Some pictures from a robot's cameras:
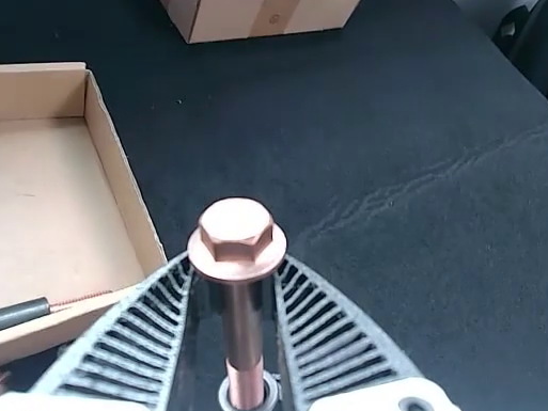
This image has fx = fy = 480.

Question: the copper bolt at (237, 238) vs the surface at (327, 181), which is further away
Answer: Of the pair the copper bolt at (237, 238) and the surface at (327, 181), the one farther out is the surface at (327, 181).

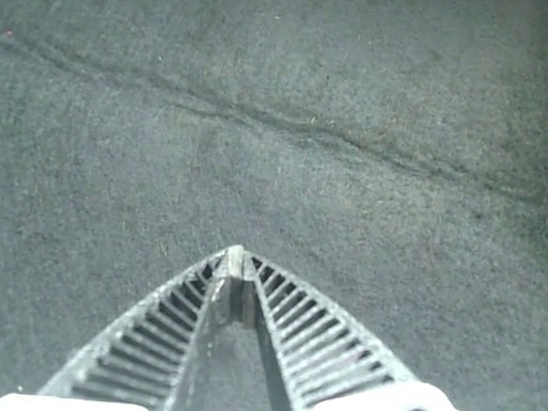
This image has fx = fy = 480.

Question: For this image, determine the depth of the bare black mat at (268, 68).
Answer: The camera sees the bare black mat at (268, 68) at a depth of 22.9 cm.

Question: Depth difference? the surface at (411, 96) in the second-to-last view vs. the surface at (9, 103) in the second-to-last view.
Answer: The depth offset of the surface at (411, 96) in the second-to-last view relative to the surface at (9, 103) in the second-to-last view is 21.5 cm.

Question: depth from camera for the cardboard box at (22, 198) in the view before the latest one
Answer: From the lens, the cardboard box at (22, 198) in the view before the latest one is about 29.2 cm away.

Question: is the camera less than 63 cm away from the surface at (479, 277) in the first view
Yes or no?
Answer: yes

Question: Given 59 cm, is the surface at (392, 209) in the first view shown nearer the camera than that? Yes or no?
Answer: yes

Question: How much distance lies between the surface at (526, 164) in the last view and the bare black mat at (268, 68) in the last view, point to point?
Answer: Taking depth into account, the surface at (526, 164) in the last view and the bare black mat at (268, 68) in the last view are 12.4 cm apart.

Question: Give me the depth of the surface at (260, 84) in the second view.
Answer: Judging by eye, the surface at (260, 84) in the second view is 22.5 cm from the camera.

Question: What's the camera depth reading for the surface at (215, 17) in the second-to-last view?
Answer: The surface at (215, 17) in the second-to-last view lies at roughly 41.8 cm from the camera.

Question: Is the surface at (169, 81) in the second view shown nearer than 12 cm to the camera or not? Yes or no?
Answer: no

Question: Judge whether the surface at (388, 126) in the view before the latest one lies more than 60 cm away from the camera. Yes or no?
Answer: no

